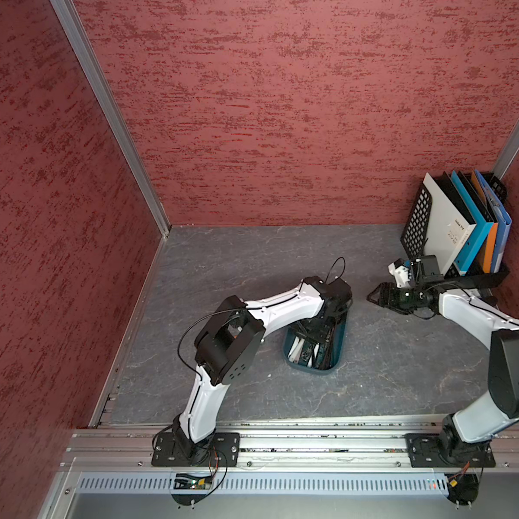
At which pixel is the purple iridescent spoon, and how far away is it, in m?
(337, 317), 0.936 m
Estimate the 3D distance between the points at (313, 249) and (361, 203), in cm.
25.3
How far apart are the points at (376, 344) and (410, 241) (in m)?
0.405
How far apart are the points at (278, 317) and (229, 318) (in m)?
0.090
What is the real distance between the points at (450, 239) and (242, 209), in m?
0.735
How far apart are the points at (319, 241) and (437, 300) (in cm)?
58.5
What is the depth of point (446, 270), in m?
0.972
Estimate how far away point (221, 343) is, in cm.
54.0
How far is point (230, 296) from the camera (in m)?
0.548
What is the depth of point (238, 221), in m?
1.259
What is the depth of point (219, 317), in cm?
53.8
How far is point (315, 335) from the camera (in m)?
0.814
